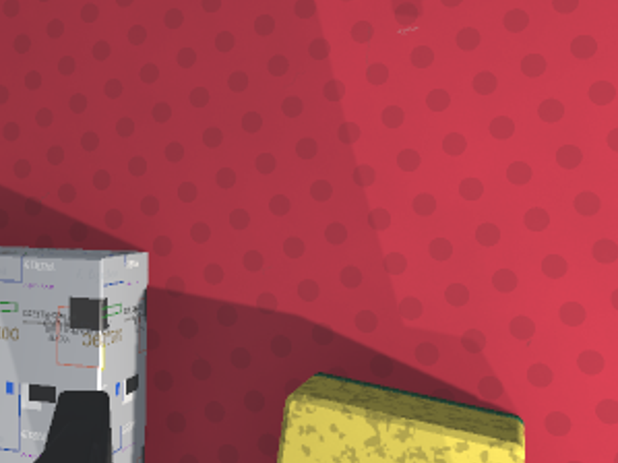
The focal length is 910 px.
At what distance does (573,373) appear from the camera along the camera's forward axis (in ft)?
1.030

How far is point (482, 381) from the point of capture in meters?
0.320

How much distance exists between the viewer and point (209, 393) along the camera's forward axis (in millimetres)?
341

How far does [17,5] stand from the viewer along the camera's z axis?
35.3 cm
